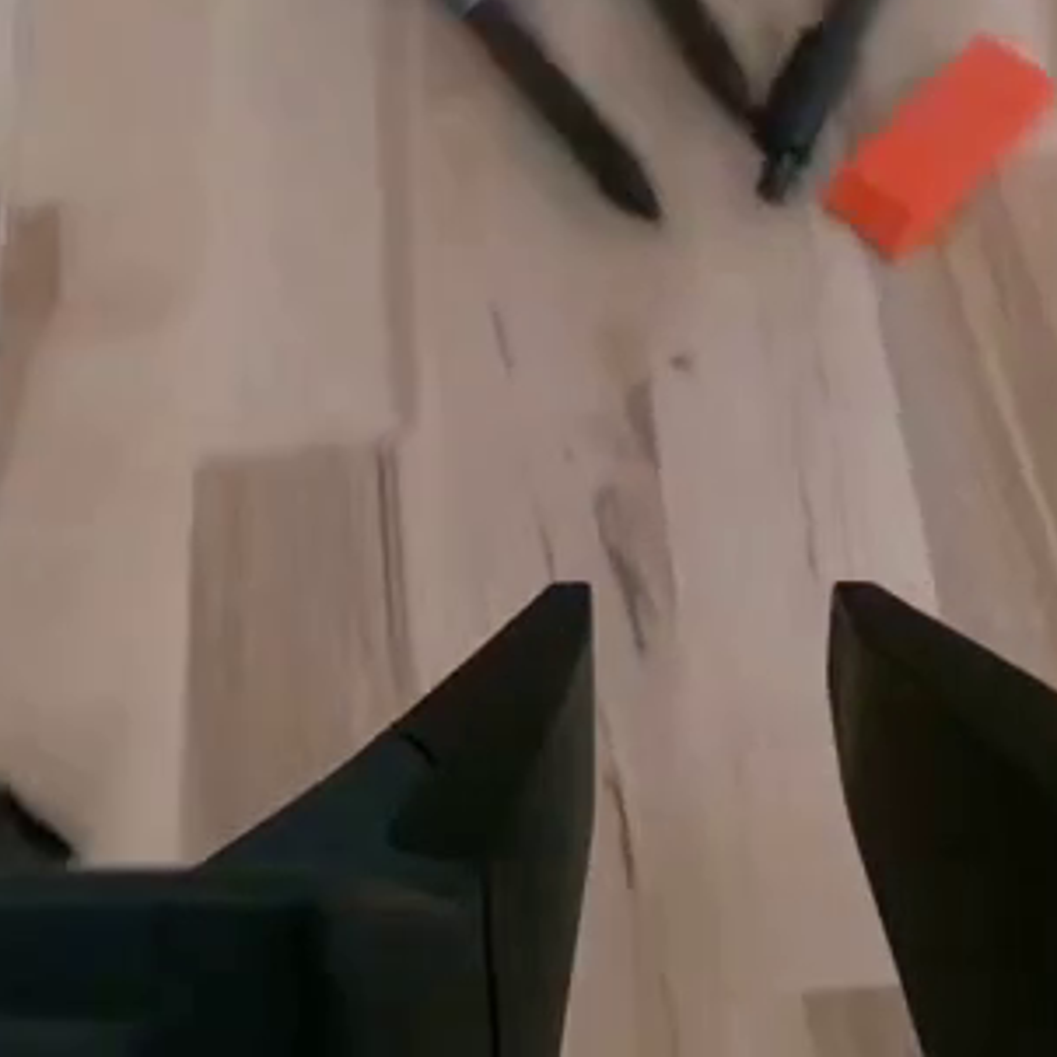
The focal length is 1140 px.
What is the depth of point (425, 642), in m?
0.19
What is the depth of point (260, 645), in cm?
19.7
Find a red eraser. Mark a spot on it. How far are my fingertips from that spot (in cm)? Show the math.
Where the fingertips would meet: pixel (731, 621), depth ≈ 10.9 cm
Red eraser: pixel (939, 141), depth ≈ 21.8 cm
Forward = object depth − fingertip depth = 21.8 − 10.9 = 10.9 cm
Right of the fingertips ≈ 5.1 cm
Down from the fingertips ≈ -7.3 cm
Distance = √(forward² + right² + down²) = √(10.9² + 5.1² + (-7.3)²) = 14.1 cm
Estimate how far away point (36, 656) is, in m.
0.20
